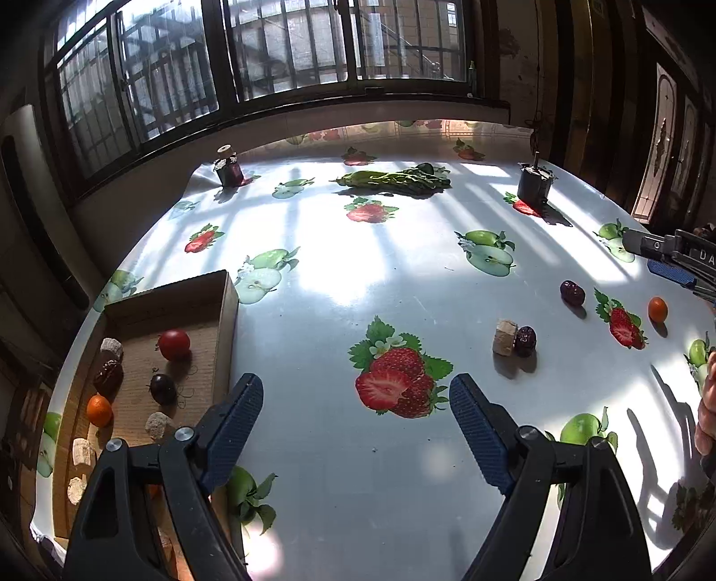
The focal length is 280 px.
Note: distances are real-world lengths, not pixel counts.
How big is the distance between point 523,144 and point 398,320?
24.90 inches

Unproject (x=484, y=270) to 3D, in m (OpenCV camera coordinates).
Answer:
(0.135, -0.033, 0.268)

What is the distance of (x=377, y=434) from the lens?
0.17 metres

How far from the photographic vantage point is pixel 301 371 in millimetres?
207

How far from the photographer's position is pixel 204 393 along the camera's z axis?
19.4cm

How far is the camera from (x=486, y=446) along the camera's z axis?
0.07 m

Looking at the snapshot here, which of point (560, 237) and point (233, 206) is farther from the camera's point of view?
point (233, 206)

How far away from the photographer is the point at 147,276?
331mm

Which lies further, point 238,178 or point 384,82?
point 384,82

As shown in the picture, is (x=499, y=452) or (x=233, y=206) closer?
(x=499, y=452)

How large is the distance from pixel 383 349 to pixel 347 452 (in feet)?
0.28

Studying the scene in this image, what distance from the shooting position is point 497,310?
230 mm

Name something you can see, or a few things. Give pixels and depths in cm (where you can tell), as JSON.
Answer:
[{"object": "beige cube", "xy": [505, 338], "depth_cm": 18.4}, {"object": "cardboard box", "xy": [226, 313], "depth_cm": 22.1}, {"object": "red tomato", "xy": [175, 344], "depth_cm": 20.5}, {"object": "dark date", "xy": [108, 378]}, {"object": "dark plum", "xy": [162, 389], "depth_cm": 17.7}, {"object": "small orange", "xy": [657, 309]}]

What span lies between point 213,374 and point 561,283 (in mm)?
344

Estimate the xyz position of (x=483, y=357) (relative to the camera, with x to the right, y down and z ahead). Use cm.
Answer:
(10.1, 4.5, 19.9)

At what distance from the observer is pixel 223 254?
13.31 inches

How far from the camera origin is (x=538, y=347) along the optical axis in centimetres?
19.6

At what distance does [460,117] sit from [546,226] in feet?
3.42
